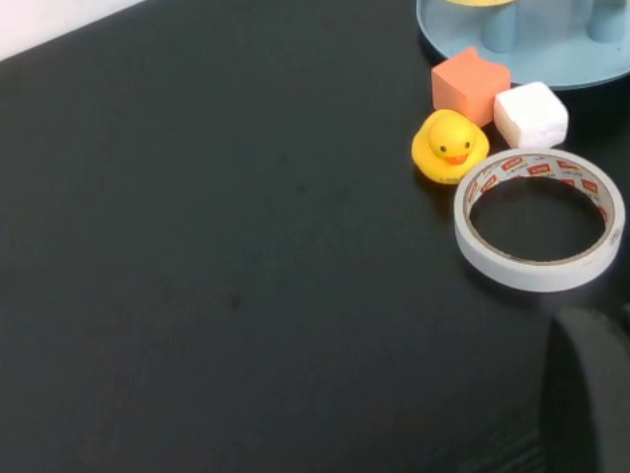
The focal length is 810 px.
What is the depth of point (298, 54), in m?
0.615
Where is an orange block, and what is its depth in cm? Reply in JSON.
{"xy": [466, 82], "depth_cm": 52.1}
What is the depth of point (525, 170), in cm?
49.5
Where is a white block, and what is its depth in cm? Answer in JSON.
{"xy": [531, 118], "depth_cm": 50.2}
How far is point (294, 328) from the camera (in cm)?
45.1
